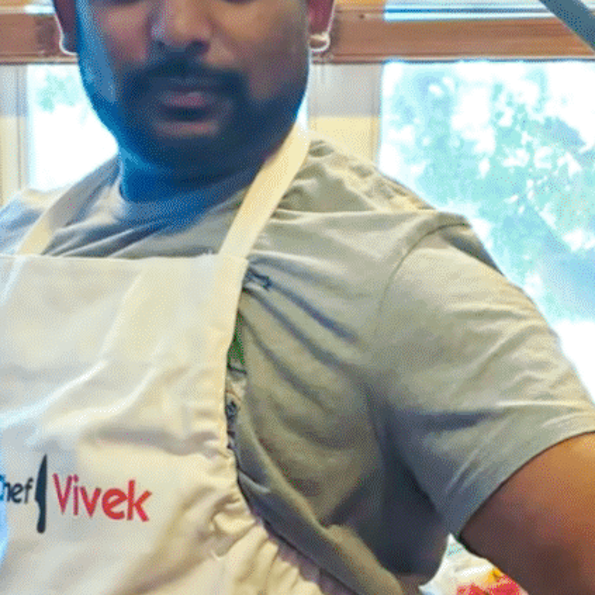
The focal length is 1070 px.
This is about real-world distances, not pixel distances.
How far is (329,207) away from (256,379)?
0.15 metres

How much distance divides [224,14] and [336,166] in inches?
5.5

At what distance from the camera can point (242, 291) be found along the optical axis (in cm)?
74

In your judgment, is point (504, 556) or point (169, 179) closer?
point (504, 556)

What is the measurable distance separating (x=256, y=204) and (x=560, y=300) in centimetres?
137

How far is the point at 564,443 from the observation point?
22.0 inches

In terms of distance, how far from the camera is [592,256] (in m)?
2.04

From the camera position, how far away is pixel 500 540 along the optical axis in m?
0.58

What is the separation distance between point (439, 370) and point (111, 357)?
263mm

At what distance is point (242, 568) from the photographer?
0.71m

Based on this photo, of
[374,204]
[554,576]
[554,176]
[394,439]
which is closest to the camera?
[554,576]

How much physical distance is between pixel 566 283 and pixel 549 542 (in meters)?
1.55

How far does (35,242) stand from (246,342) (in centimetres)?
31

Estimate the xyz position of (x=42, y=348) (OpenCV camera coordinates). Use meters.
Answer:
(-0.19, 0.04, 0.82)

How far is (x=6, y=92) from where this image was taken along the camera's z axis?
83.3 inches

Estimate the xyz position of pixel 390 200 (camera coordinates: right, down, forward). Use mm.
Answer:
(69, -72, 801)

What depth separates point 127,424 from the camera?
74 centimetres

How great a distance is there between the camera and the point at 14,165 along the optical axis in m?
2.12

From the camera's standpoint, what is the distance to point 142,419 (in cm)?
73

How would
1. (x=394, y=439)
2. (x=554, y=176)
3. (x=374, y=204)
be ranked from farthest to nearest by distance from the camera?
(x=554, y=176) → (x=374, y=204) → (x=394, y=439)

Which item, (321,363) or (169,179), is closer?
(321,363)

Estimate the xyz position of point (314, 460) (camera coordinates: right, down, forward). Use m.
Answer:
(0.01, 0.11, 0.68)

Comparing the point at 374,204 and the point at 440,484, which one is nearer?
the point at 440,484
